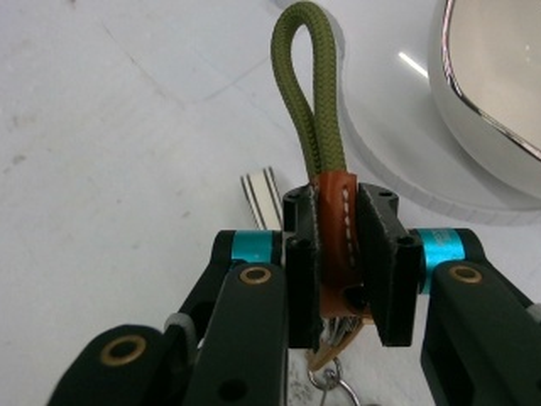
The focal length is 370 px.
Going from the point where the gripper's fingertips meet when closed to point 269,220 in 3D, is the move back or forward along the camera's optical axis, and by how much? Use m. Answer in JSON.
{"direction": "forward", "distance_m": 0.072}

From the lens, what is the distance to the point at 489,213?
17.2cm

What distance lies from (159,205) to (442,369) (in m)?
0.183

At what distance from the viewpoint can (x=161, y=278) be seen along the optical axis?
202 millimetres

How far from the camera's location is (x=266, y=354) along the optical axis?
0.052 metres

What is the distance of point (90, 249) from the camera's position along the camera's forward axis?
0.217 metres

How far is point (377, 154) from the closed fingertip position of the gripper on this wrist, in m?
0.096

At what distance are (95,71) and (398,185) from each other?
22.5 centimetres

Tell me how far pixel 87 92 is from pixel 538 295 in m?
0.300

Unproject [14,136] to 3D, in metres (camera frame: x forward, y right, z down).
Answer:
(0.261, -0.173, -0.045)

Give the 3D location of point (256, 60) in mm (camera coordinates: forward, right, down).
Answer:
(249, -9, -96)

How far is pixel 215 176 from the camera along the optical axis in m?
0.220

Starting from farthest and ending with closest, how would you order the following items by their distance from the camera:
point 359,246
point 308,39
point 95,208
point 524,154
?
point 308,39
point 95,208
point 524,154
point 359,246

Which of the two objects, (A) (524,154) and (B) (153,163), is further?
(B) (153,163)

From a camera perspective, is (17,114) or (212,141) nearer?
(212,141)

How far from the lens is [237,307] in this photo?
0.062 metres

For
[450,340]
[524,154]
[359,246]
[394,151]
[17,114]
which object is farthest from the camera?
[17,114]

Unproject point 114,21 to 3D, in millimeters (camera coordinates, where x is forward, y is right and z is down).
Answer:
(290, -119, -139)

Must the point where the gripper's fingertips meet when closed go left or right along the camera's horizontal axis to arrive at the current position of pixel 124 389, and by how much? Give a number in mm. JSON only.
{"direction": "left", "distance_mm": 37}

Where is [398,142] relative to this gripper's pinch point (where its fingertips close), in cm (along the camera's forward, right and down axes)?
(8.2, 5.1, -3.9)

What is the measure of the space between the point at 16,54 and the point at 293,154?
236 millimetres

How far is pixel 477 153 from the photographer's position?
5.91 inches

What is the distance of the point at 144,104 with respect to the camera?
251 mm

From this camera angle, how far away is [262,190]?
188 millimetres

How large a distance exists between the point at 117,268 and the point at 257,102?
0.128m

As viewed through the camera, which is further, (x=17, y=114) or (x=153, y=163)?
(x=17, y=114)

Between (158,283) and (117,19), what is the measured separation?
0.212 meters
